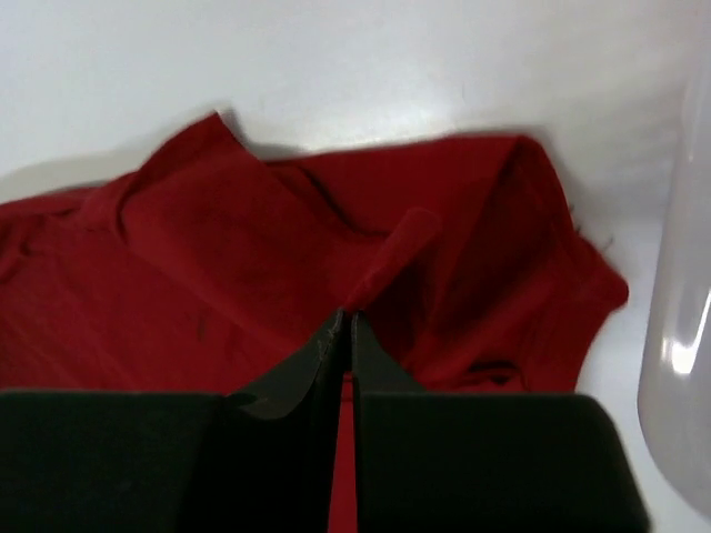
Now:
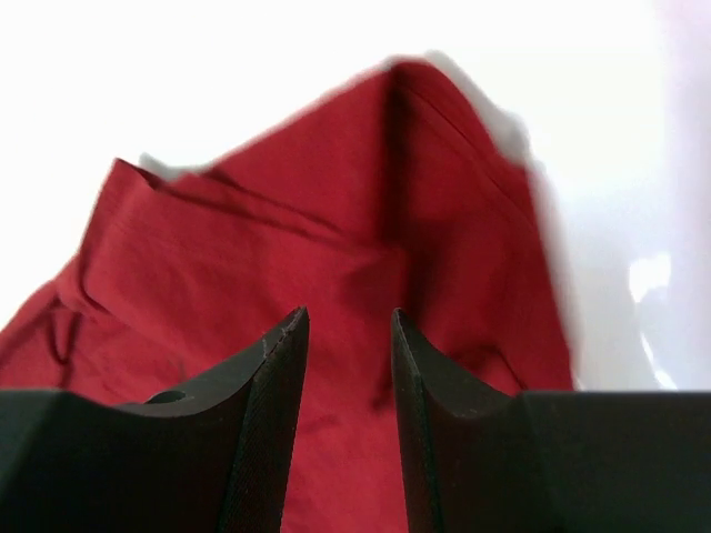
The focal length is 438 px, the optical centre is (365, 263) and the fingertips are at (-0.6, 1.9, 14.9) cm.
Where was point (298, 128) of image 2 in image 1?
[413, 152]
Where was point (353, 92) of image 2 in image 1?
[477, 142]
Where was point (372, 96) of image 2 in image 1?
[493, 153]
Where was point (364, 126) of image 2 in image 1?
[479, 174]
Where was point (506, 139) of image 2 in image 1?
[585, 220]
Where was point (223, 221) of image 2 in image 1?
[300, 213]
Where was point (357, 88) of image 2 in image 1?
[481, 140]
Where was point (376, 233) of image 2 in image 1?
[458, 266]
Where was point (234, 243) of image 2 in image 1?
[300, 233]
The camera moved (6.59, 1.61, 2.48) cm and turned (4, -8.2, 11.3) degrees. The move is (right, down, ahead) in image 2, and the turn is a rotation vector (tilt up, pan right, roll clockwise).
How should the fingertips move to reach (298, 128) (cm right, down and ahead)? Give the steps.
Same point in image 1: (413, 152)
Lens distortion: small
Without the rotation = (413, 152) rotated by (-4, 8.2, -11.3) degrees = (456, 168)
Disparity in x = 456 - 298 = 158 px
Pixels from centre = 456 - 365 = 91 px
Depth = (focal length * move right - pixels from centre * move ahead) / disparity = (438 * 6.59 - 91 * 2.48) / 158 = (2886.42 - 225.68) / 158 = 2660.74 / 158 = 16.8 cm
Right of the camera = (x - centre x) * depth / focal length = (298 - 365) * 16.8 / 438 = -2.6 cm
Down from the camera = (y - centre y) * depth / focal length = (128 - 263) * 16.8 / 438 = -5.2 cm
From the fingertips = (right, down, depth) - fingertips = (-2.6, -5.2, 16.8) - (-0.6, 1.9, 14.9) = (-2.0, -7.1, 1.9) cm
If I closed now, would that point be between the fingertips? no
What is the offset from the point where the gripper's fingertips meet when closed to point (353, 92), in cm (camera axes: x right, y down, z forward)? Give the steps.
Same point in image 1: (477, 142)
Lens distortion: small
Without the rotation = (477, 142) rotated by (-4, 8.2, -11.3) degrees = (519, 143)
Disparity in x = 519 - 353 = 166 px
Pixels from centre = 519 - 365 = 154 px
Depth = (focal length * move right - pixels from centre * move ahead) / disparity = (438 * 6.59 - 154 * 2.48) / 166 = (2886.42 - 381.92) / 166 = 2504.5 / 166 = 15.1 cm
Right of the camera = (x - centre x) * depth / focal length = (353 - 365) * 15.1 / 438 = -0.4 cm
Down from the camera = (y - centre y) * depth / focal length = (92 - 263) * 15.1 / 438 = -5.9 cm
From the fingertips = (right, down, depth) - fingertips = (-0.4, -5.9, 15.1) - (-0.6, 1.9, 14.9) = (0.2, -7.8, 0.2) cm
If I closed now, would that point be between the fingertips? no
